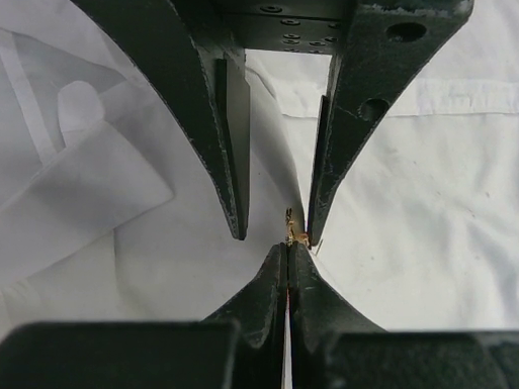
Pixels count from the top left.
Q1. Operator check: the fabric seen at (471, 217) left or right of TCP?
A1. right

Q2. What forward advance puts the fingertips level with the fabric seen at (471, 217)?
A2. 3 inches

